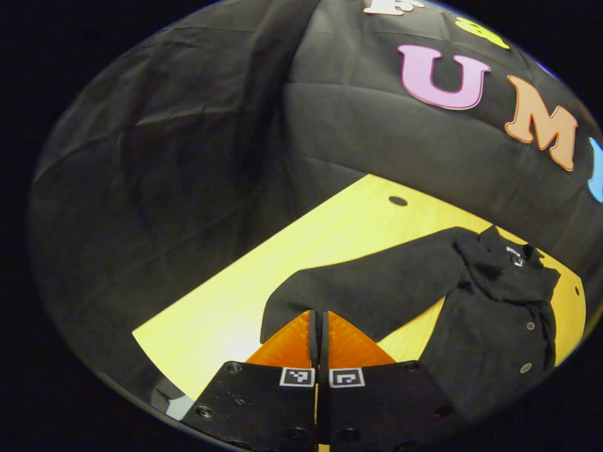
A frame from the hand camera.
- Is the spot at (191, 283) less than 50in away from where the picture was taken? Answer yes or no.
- Yes.
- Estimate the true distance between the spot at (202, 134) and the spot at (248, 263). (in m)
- 0.401m.
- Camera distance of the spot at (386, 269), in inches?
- 9.8in.
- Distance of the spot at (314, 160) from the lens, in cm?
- 73.3cm.
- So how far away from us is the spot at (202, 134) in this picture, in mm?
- 409mm.
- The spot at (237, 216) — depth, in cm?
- 65.4cm.
